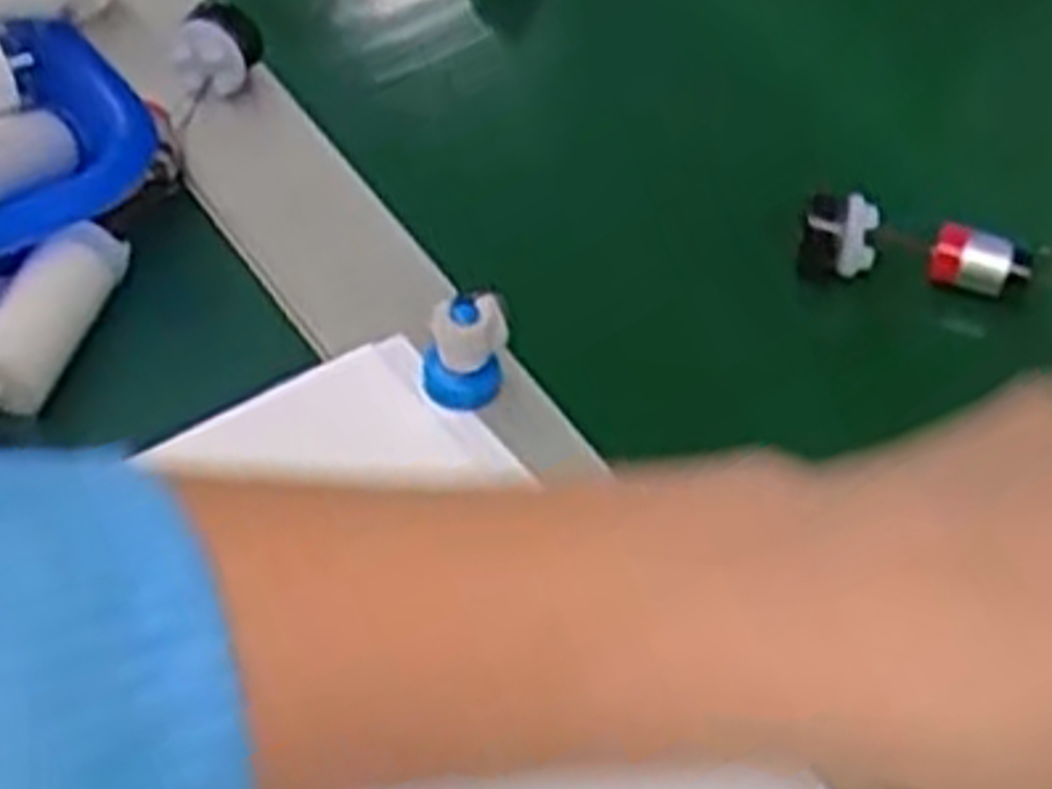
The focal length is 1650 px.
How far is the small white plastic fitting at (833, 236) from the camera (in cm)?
44.5
